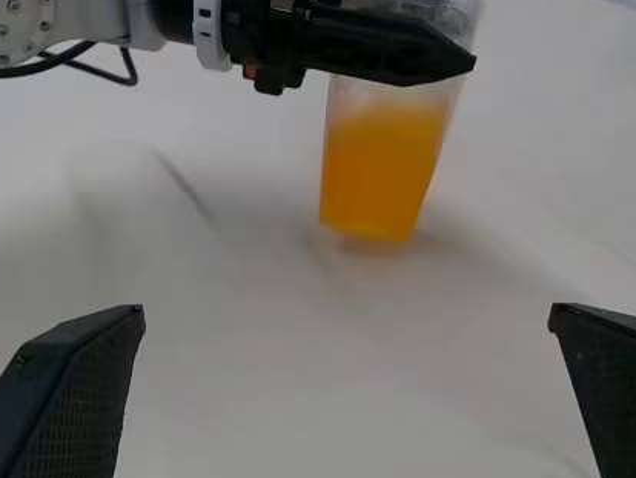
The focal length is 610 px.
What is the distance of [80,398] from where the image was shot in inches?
2.86

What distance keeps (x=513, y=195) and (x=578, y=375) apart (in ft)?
1.012

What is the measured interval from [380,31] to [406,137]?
0.060m

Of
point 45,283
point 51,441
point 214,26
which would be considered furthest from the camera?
point 45,283

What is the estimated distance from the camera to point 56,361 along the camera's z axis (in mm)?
71

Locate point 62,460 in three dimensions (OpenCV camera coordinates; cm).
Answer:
(-2.9, 2.5, 6.6)

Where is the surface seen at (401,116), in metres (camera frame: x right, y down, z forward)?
(0.037, -0.055, 0.278)

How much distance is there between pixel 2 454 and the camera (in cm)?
5.8

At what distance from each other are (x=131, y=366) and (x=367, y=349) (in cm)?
20.0

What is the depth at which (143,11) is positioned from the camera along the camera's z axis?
0.263 metres

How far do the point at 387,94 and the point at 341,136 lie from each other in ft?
0.113

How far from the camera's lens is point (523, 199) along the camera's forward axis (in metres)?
0.390

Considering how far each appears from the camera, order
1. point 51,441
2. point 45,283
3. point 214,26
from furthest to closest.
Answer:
point 45,283 → point 214,26 → point 51,441

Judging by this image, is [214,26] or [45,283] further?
[45,283]

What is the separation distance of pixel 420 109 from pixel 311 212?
115 millimetres

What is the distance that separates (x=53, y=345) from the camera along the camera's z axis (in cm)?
7.5

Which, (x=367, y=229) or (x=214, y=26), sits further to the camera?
(x=367, y=229)

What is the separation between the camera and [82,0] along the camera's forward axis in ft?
0.832

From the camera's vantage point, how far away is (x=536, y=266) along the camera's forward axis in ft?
1.112

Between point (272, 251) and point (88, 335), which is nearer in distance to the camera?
point (88, 335)

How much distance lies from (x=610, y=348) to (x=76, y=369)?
7.3cm

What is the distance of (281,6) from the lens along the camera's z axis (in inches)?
9.59

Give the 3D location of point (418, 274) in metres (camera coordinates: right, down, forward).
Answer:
(0.054, 0.019, 0.331)
